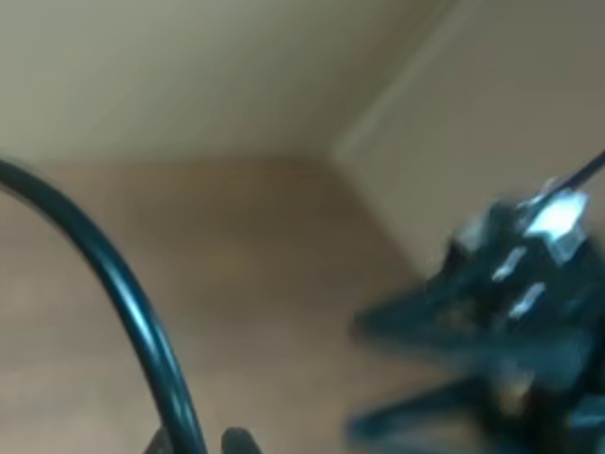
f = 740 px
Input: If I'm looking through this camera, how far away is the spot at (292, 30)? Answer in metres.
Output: 0.857 m
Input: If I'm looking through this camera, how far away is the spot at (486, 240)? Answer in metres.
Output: 0.303 m
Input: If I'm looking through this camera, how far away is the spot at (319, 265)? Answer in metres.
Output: 0.955 m
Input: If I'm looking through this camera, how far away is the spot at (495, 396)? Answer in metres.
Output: 0.337 m
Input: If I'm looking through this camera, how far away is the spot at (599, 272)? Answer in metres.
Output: 0.291 m
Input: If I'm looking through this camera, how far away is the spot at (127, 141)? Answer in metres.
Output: 0.842 m
